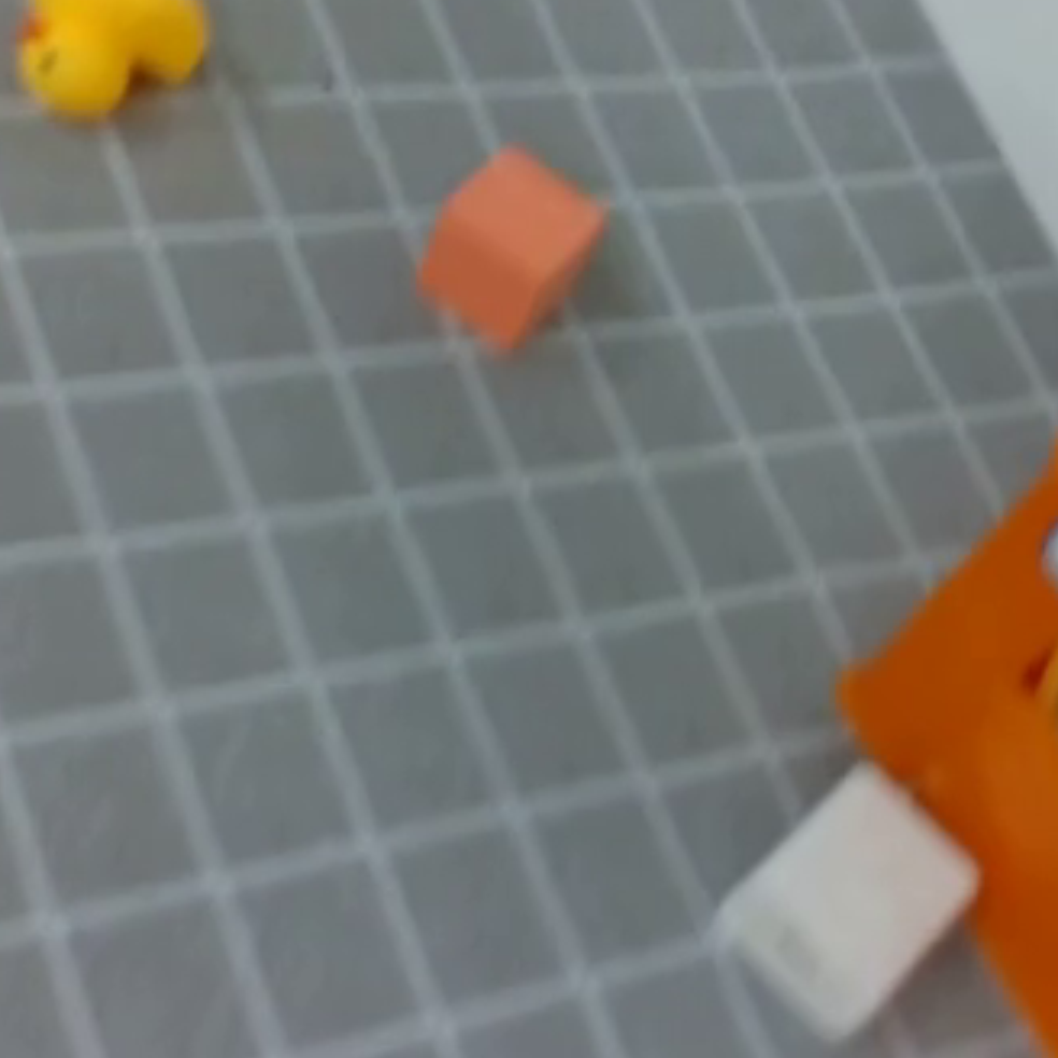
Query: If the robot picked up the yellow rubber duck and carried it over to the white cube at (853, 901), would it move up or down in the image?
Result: down
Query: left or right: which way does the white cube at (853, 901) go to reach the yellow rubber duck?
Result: left
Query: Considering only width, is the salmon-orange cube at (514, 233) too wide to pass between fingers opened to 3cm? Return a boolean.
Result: true
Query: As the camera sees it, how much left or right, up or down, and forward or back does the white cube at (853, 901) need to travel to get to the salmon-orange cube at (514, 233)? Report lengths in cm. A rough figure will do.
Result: 9cm to the left / 18cm up / 6cm forward
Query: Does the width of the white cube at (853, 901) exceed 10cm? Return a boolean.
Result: false
